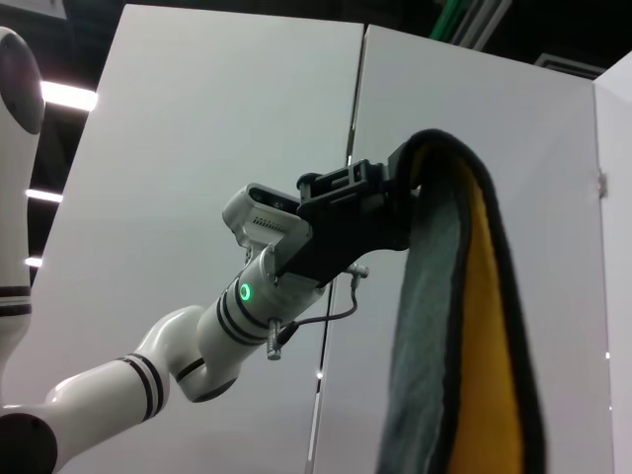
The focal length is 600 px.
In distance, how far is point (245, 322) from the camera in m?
0.491

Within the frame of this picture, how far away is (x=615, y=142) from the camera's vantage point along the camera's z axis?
35.53 inches

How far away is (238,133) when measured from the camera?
0.856 metres

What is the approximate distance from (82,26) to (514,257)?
2.716m

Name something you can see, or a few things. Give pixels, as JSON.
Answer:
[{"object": "towel", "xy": [473, 336]}]

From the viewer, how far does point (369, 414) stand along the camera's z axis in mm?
740

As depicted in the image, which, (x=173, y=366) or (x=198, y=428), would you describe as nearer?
(x=173, y=366)

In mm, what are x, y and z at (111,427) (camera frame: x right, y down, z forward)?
(-174, 155, 495)

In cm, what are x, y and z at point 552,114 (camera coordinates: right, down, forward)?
(35.6, -19.4, 93.6)

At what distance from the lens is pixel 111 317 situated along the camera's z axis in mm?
750

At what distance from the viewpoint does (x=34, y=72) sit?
0.414m

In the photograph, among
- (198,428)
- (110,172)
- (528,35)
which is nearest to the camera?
(198,428)

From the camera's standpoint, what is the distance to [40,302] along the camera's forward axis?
75.1 centimetres

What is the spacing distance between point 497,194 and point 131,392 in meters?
0.583

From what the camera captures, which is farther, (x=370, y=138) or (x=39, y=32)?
(x=39, y=32)

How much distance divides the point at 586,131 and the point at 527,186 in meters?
0.152

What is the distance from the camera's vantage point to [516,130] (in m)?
0.911

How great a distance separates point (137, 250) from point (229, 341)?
1.049 feet
